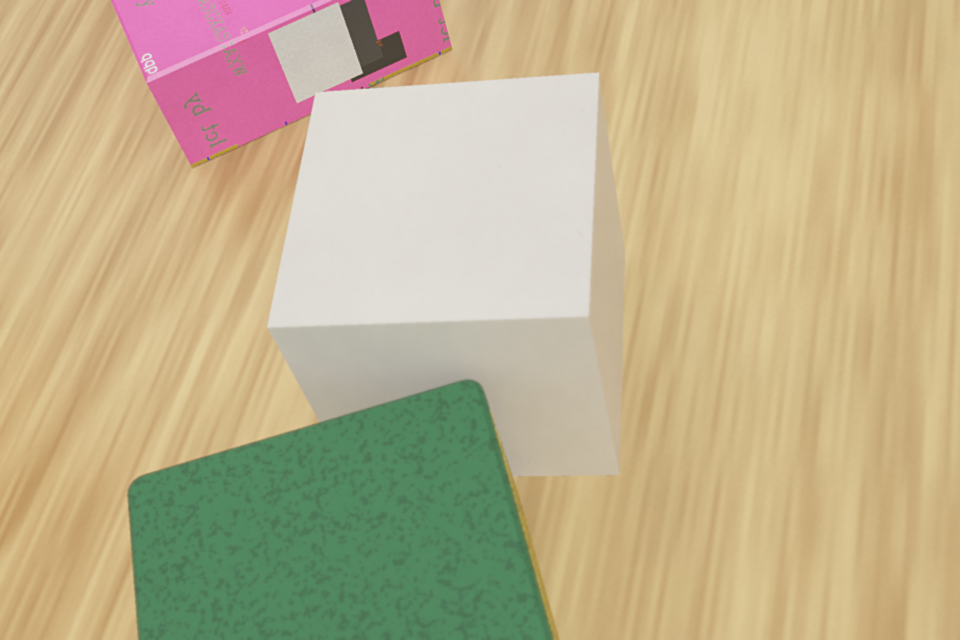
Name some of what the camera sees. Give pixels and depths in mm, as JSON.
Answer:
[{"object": "cube", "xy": [463, 261], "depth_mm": 215}]

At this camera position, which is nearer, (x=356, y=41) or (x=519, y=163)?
(x=519, y=163)

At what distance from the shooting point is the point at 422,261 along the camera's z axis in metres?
0.216

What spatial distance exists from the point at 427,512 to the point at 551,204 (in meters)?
0.055

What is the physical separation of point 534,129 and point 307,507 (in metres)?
0.075

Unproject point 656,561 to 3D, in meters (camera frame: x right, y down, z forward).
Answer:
(0.032, 0.043, 0.235)

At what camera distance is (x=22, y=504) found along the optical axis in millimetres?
267

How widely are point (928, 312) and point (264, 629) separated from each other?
0.140m

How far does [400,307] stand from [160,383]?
0.287 feet

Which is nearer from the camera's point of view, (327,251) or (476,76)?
(327,251)

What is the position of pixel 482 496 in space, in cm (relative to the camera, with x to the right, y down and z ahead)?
(0.0, 2.7, 20.4)

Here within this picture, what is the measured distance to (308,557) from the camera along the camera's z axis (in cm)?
20.4

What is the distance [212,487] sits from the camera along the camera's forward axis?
21.4 centimetres

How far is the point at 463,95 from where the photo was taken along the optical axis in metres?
0.236

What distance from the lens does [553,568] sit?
0.238 m

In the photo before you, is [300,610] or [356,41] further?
[356,41]

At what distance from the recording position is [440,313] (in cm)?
20.9

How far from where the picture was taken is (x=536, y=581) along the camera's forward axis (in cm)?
19.6
